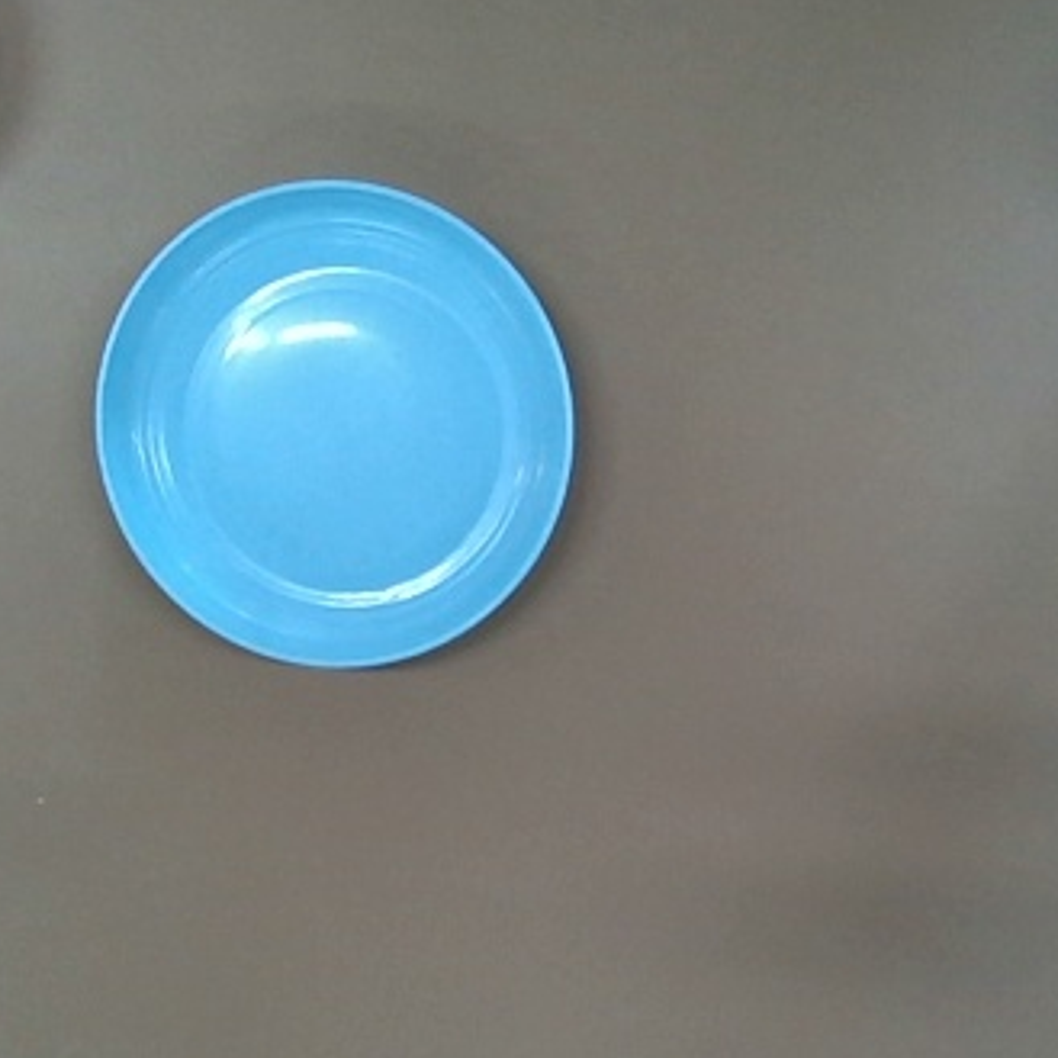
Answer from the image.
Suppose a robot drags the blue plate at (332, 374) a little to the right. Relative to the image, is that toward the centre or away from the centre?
toward the centre
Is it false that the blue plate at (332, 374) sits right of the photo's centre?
yes
